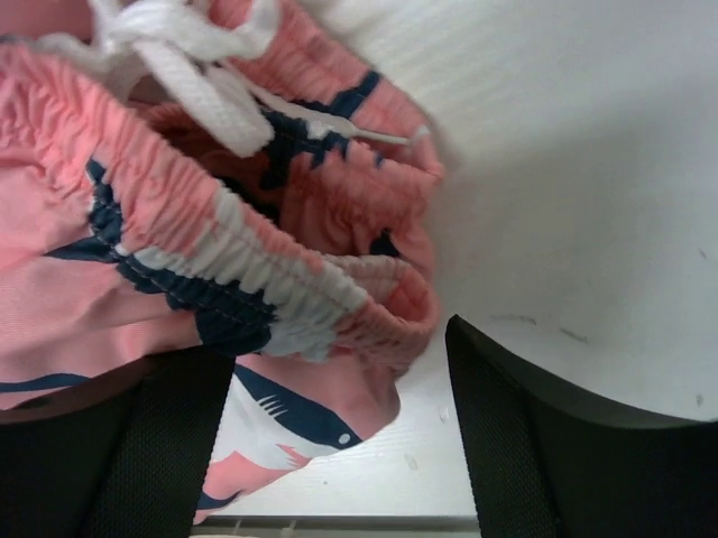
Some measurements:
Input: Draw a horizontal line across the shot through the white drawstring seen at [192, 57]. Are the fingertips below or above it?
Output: below
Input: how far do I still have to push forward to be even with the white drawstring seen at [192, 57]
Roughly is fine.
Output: about 2 cm
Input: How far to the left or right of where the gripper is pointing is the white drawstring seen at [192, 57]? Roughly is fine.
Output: left 3 cm
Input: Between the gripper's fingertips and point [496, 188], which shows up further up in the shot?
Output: point [496, 188]
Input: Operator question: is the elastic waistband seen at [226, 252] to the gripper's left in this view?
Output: yes
